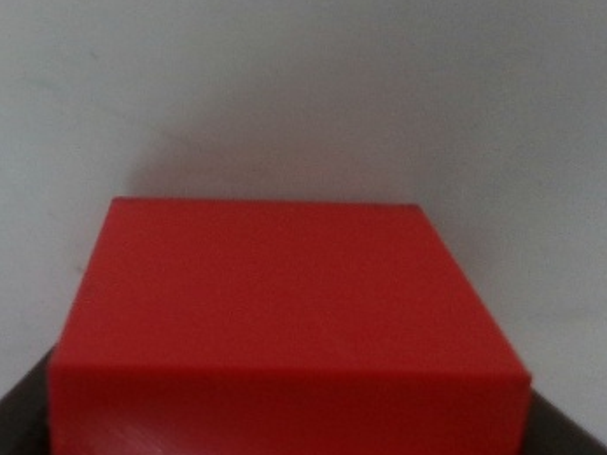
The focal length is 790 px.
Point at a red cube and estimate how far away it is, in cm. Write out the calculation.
Position in the image: (286, 349)
Endpoints: (55, 352), (513, 352)
Apparent size = 513 - 55 = 458 px
Actual size ≈ 5.2 cm
Distance = focal length × actual size / apparent size = 790 × 5.2 / 458 = 9.0 cm
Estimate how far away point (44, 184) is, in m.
0.130
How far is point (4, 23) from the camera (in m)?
0.124
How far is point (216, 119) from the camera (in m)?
0.128
